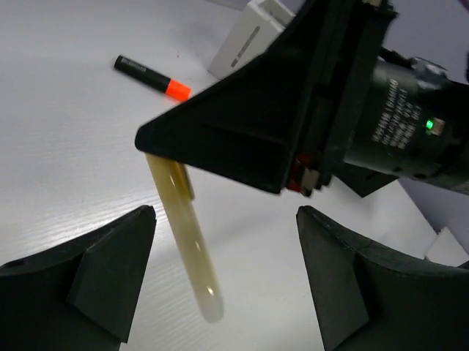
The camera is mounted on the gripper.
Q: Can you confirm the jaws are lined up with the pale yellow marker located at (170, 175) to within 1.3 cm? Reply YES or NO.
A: NO.
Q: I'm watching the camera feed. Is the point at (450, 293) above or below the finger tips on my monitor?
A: Below.
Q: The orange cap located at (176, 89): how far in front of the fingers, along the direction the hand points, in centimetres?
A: Around 26.9 cm.
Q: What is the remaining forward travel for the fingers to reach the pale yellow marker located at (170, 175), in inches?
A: Around 0.7 in.
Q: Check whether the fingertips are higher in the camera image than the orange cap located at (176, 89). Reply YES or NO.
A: NO.
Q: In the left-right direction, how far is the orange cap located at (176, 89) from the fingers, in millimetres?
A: Left by 77 mm.
